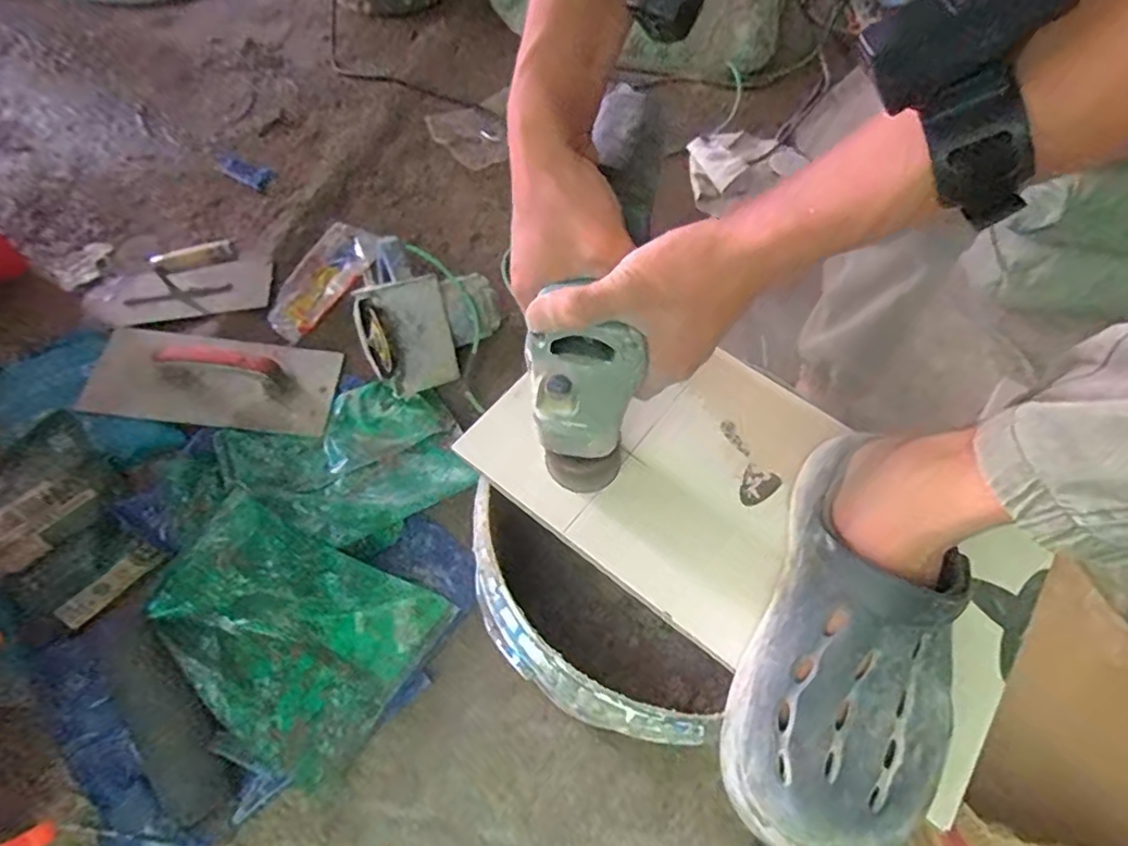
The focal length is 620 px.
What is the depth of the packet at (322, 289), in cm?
101.0
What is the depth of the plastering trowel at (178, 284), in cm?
96.6
